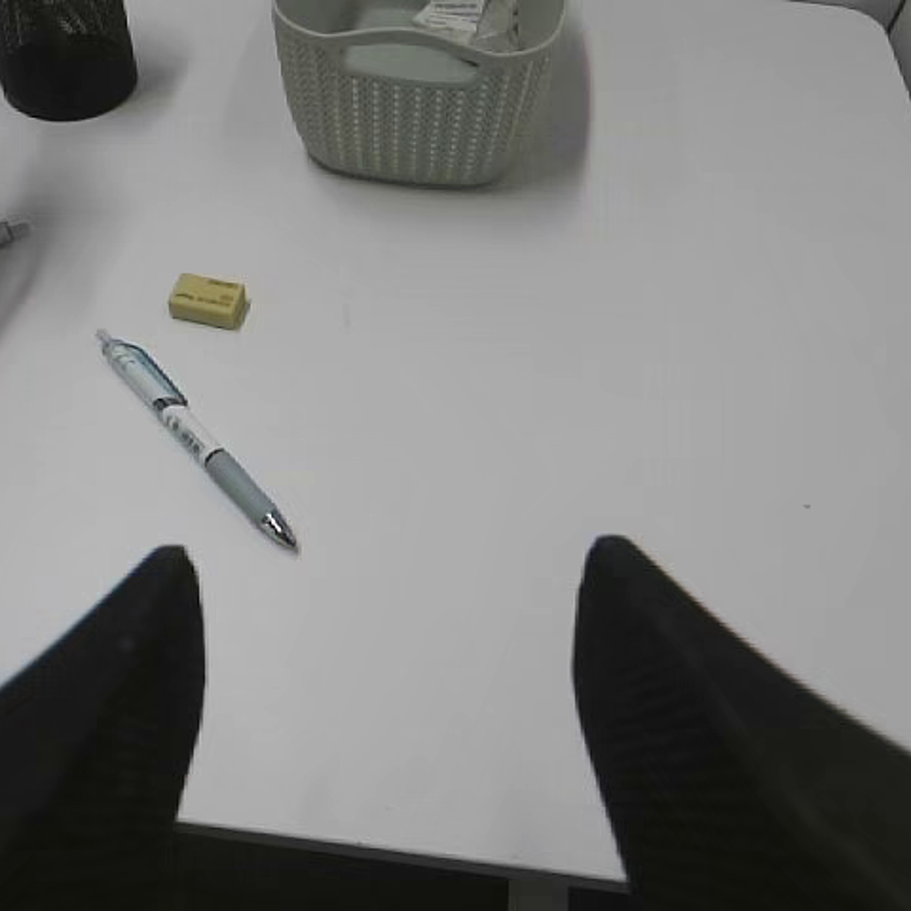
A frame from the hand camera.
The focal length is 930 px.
In this image, the depth of the basket at pixel [420, 105] is roughly 46.1 cm.
Relative to the end effector, the basket at pixel [420, 105] falls on the right.
As shown by the wrist cam, the gripper reaches the basket at pixel [420, 105] in aim by moving up.
